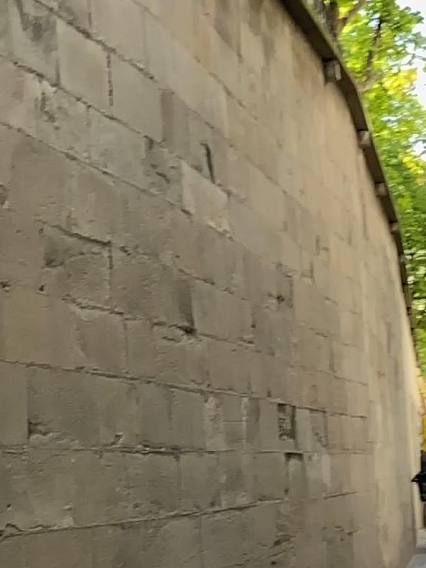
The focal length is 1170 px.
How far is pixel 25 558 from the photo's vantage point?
13.2ft

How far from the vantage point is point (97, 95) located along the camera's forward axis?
16.4 ft

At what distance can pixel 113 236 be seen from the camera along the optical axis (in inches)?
195

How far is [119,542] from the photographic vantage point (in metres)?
4.68

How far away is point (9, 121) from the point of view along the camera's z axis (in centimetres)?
427

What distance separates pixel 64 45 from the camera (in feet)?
15.6
